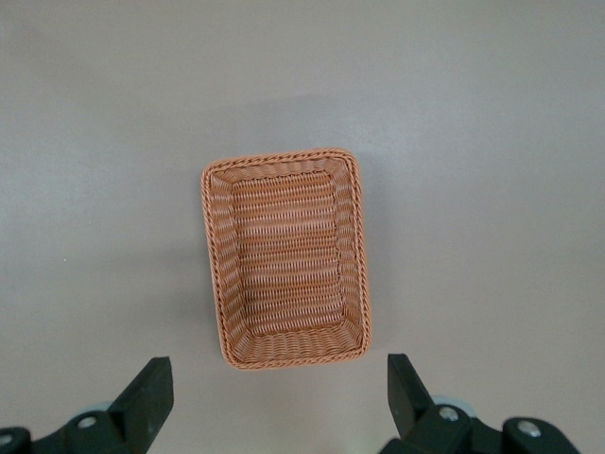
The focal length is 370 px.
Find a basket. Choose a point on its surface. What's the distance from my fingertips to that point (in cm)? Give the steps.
Where the fingertips would meet: at (280, 361), depth ~ 16.4 cm
Basket: at (283, 255), depth ~ 63.1 cm
Ahead = object depth - fingertip depth = 63.1 - 16.4 = 46.7 cm
Right of the fingertips ~ -2.6 cm
Down from the fingertips ~ -1.3 cm
Total distance = sqrt(ahead**2 + right**2 + down**2) = sqrt(46.7**2 + (-2.6)**2 + (-1.3)**2) = 46.8 cm
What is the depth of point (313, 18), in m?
0.586
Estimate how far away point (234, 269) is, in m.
0.621
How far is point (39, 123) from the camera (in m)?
0.613
